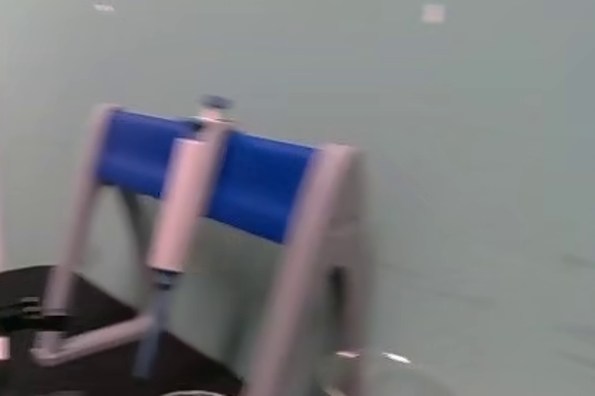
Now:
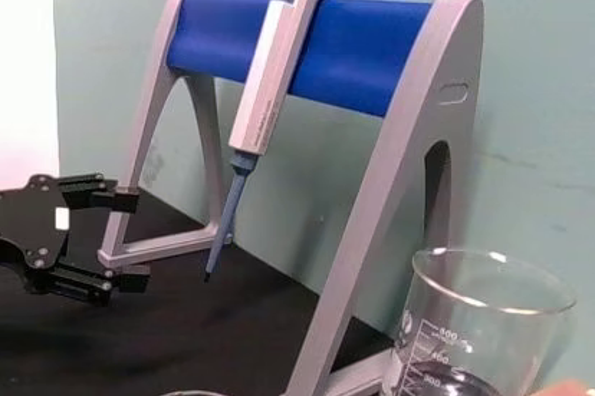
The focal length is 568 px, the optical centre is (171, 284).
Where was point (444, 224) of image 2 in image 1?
[349, 331]
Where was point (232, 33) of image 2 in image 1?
[153, 156]
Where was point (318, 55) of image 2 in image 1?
[228, 185]
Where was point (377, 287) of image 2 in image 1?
[299, 378]
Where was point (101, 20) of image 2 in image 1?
[33, 116]
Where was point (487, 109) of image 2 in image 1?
[379, 226]
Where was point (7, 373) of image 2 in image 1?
out of view
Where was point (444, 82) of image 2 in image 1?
[335, 219]
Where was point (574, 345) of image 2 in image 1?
out of view
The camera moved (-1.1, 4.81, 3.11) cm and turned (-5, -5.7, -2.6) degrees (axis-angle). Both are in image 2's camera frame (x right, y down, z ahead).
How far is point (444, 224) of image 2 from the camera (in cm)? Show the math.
Same point in image 1: (349, 331)
Lens distortion: small
With the camera's turn undone = (349, 331) rotated by (5, 5.7, 2.6) degrees = (411, 292)
Disparity in y = 292 − 224 = 68 px
Pixels from centre = 292 − 284 = 8 px
Depth = (focal length × move down − pixels from centre × move ahead) ÷ disparity = (568 × 4.81 − 8 × 3.11) ÷ 68 = (2732.08 − 24.88) ÷ 68 = 2707.2 ÷ 68 = 39.8 cm
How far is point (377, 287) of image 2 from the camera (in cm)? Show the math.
Same point in image 1: (299, 378)
Lens distortion: small
With the camera's turn undone = (299, 378) rotated by (5, 5.7, 2.6) degrees = (355, 337)
Disparity in y = 337 − 287 = 50 px
Pixels from centre = 337 − 284 = 53 px
Depth = (focal length × move down − pixels from centre × move ahead) ÷ disparity = (568 × 4.81 − 53 × 3.11) ÷ 50 = (2732.08 − 164.83) ÷ 50 = 2567.25 ÷ 50 = 51.3 cm
